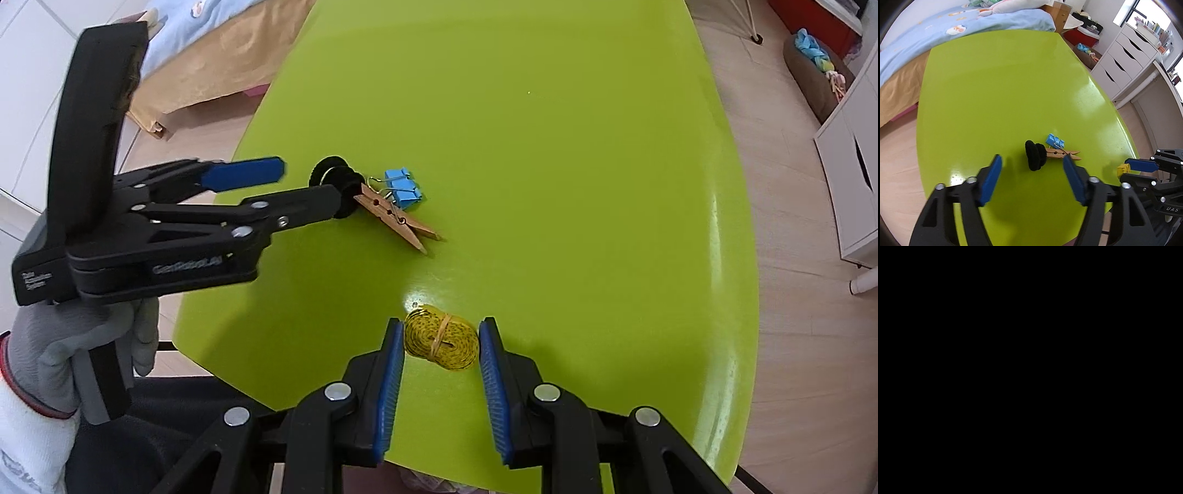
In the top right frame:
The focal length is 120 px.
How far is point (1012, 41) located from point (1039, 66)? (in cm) 13.9 cm
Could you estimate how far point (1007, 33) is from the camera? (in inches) 11.4 in
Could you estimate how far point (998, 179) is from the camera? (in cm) 13.3 cm
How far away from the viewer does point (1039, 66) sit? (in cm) 23.8 cm
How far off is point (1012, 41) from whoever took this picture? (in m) 0.268 m
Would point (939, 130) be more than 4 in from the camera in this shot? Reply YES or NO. YES
